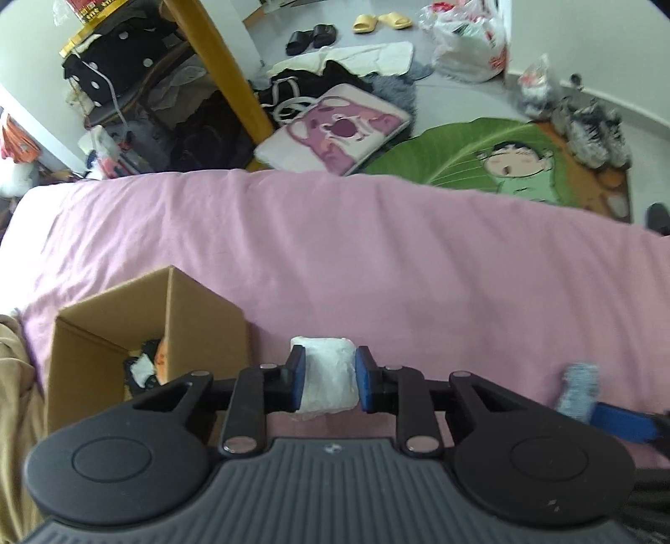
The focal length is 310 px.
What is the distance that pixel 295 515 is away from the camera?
1.62 inches

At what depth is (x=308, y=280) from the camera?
0.739ft

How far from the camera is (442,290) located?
19.2 cm

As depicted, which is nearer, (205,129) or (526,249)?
(526,249)

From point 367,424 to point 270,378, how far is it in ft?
0.340

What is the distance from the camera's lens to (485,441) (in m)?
0.057

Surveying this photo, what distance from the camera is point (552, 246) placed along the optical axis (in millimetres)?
178

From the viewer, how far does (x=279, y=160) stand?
783 mm

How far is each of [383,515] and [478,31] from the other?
110.5 centimetres

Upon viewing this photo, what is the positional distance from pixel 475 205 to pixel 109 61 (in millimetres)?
1122

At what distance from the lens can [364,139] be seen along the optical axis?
2.498ft

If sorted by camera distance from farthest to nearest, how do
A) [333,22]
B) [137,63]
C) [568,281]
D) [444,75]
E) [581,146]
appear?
[333,22]
[444,75]
[137,63]
[581,146]
[568,281]

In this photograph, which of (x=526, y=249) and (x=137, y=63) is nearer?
(x=526, y=249)

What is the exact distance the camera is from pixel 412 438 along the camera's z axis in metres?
0.062

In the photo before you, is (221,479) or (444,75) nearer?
(221,479)

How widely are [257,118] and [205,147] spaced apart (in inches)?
8.63

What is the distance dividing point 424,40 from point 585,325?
1408 mm

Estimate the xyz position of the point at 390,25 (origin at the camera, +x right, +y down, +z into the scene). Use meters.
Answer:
(0.289, -1.240, 1.124)

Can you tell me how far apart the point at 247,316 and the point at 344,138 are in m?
0.675

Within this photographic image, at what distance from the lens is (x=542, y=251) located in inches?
7.07

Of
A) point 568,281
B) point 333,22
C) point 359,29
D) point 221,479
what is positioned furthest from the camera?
point 333,22

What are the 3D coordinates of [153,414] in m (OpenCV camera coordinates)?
(-0.045, 0.035, 0.064)

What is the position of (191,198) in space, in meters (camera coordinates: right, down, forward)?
(-0.146, -0.083, 0.292)
